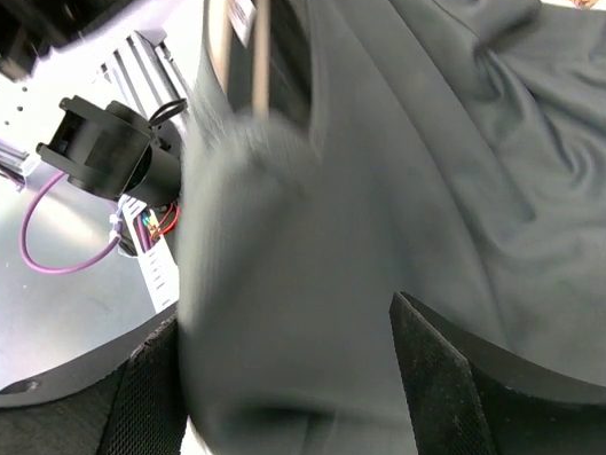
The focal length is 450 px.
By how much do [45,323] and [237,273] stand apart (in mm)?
565

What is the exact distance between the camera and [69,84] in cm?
69.2

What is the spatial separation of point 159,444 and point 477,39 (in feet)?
1.141

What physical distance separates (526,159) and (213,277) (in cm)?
29.5

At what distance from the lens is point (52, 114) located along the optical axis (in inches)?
15.75

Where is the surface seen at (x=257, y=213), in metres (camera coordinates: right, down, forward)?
(-0.013, -0.004, 0.130)

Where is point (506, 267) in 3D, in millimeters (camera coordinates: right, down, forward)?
(145, 29, 317)

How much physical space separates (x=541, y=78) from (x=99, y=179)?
381 mm

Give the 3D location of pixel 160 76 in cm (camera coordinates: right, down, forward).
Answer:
(-19.5, -20.7, 62.1)

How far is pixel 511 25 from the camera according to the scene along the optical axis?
0.356 m

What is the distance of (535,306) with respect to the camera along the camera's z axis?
0.305 m

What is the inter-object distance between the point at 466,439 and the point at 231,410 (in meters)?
0.066

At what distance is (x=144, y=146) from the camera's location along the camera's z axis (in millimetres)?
432

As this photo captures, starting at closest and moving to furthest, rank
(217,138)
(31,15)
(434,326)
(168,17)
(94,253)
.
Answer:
(434,326)
(217,138)
(31,15)
(94,253)
(168,17)

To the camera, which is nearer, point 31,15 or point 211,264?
point 211,264

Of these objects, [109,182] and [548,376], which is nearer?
[548,376]

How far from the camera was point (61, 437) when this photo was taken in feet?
0.199

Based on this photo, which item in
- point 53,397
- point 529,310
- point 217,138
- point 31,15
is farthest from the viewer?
point 529,310

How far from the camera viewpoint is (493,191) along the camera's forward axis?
12.93 inches

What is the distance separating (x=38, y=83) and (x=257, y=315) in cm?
38.2

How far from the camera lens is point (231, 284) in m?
0.122

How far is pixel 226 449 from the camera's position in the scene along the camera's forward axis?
0.408ft
